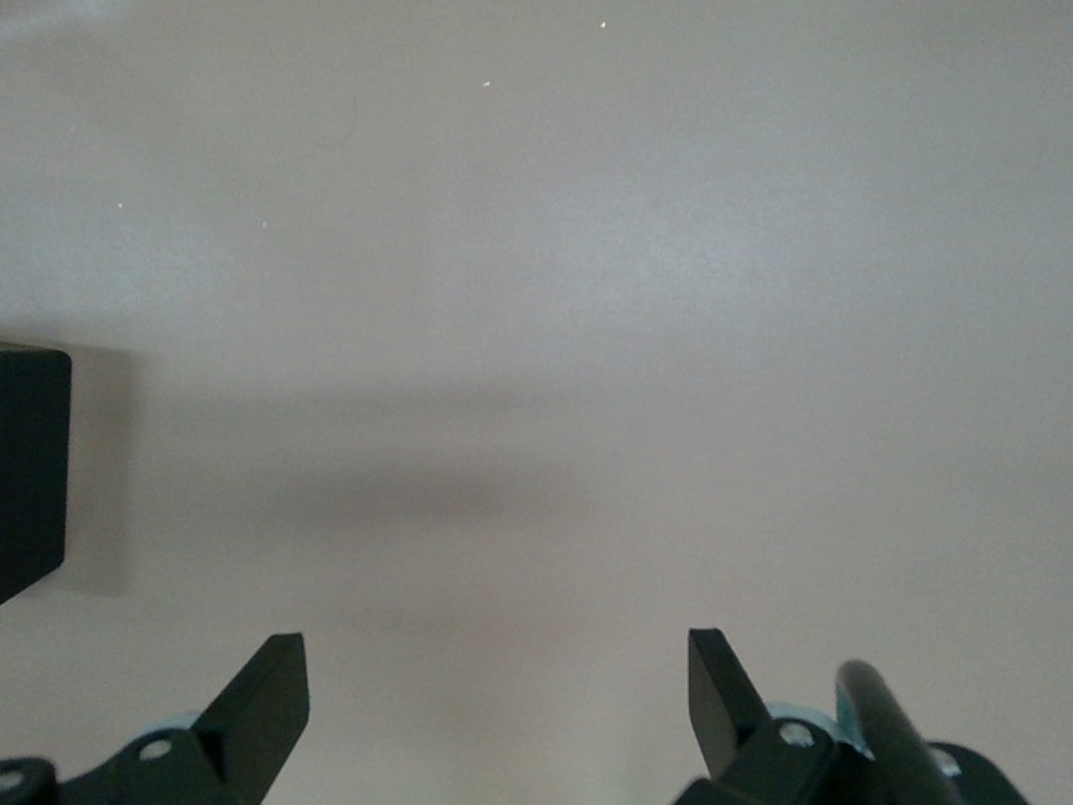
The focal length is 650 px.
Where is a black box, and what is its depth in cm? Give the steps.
Pixel: (36, 376)
Edges: (36, 347), (36, 581)
Apparent size = 581 - 347 = 234 px
Actual size ~ 22.7 cm
Depth = focal length * actual size / apparent size = 650 * 22.7 / 234 = 63.1 cm
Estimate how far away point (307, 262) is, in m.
0.61
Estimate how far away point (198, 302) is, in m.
0.62
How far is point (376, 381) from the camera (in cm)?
62.3
